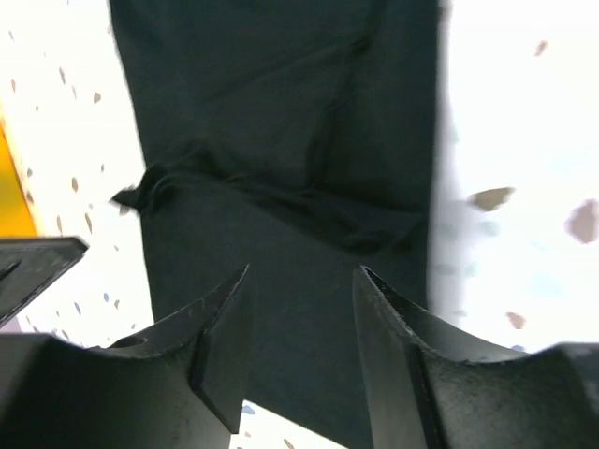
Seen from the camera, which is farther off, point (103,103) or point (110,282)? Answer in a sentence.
Of point (103,103) and point (110,282), the one with the larger depth is point (110,282).
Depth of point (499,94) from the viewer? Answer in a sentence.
The estimated depth of point (499,94) from the camera is 0.17 m.
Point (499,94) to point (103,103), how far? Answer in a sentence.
The real-world distance between point (499,94) and point (103,103) is approximately 0.32 m.
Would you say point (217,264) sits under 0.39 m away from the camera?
Yes.
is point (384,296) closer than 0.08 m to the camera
No.
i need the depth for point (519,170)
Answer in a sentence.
In this image, the depth of point (519,170) is roughly 0.17 m.
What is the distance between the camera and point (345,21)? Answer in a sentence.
Point (345,21) has a depth from the camera of 0.19 m.
